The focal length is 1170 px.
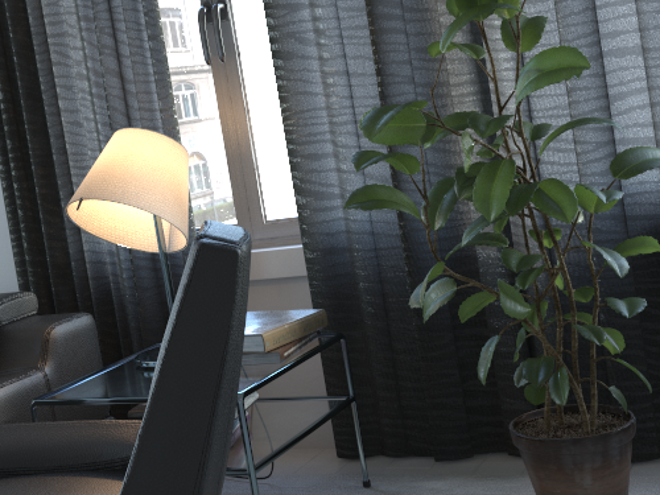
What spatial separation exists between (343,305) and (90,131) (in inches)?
37.5

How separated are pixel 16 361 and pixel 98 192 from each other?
1.97 ft

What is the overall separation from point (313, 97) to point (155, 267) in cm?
73

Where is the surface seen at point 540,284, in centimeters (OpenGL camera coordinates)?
(52, -9, -301)

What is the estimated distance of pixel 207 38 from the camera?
3464 mm

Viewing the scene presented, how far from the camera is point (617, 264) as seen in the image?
2487 mm

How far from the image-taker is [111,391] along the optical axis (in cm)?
277

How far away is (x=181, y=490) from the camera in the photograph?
1.85 m

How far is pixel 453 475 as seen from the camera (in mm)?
3092

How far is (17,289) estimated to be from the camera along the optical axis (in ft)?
12.7

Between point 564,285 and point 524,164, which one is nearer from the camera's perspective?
point 524,164

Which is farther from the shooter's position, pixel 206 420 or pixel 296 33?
pixel 296 33

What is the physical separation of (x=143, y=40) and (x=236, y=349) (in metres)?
1.72

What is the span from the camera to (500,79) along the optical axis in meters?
2.99

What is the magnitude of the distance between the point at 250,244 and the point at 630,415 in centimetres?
106

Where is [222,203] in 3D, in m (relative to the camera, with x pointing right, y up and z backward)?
(-0.33, 0.13, -3.57)

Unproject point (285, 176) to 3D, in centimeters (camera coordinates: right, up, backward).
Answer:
(-13, 21, -347)

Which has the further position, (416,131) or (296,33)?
(296,33)

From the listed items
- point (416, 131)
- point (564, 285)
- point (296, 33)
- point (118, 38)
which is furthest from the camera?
point (118, 38)

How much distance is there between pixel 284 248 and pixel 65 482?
130 centimetres

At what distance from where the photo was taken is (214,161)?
11.7 feet

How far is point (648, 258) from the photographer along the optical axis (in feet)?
9.79

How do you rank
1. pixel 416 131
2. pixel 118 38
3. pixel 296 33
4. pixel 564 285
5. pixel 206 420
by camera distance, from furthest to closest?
1. pixel 118 38
2. pixel 296 33
3. pixel 564 285
4. pixel 416 131
5. pixel 206 420
